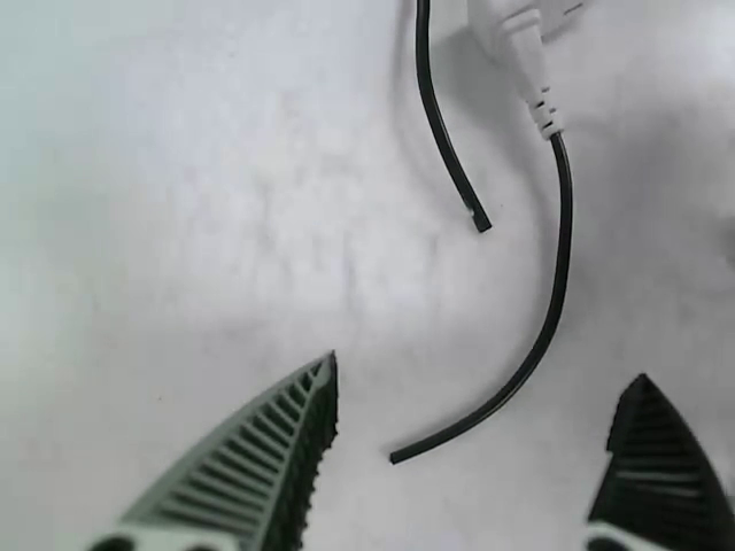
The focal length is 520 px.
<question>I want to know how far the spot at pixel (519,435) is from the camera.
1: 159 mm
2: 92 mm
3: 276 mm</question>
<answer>1</answer>
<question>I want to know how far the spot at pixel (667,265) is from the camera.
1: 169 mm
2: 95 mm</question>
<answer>1</answer>
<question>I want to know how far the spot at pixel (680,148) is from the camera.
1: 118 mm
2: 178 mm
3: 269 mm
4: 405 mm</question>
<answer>2</answer>
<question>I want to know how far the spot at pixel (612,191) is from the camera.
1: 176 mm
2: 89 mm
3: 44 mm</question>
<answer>1</answer>
